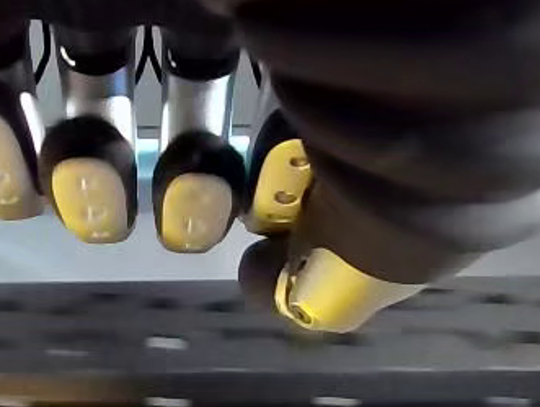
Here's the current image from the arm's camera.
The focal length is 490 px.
Relative to the camera, point (317, 74) sits at a depth of 0.062 m.
The distance between the lens and point (506, 229) is 0.068 m.
Ranking point (438, 273) and point (203, 391) by depth, the farther comes out as point (203, 391).
Point (506, 229) and point (438, 273) sit about 0.014 m from each other.
The estimated depth of point (31, 172) from the camera is 0.107 m.
Point (186, 151) is at a depth of 0.110 m.
The estimated distance from point (31, 172) to point (203, 391) is 0.066 m.
